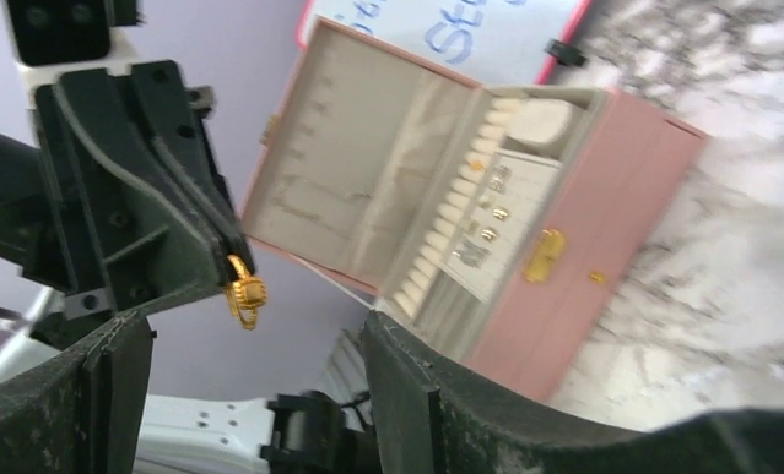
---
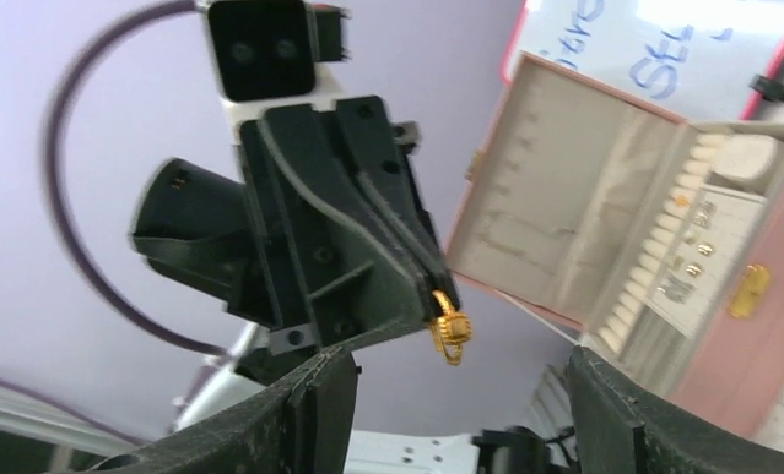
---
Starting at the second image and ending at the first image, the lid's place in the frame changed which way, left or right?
left

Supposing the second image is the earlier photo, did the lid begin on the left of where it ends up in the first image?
no

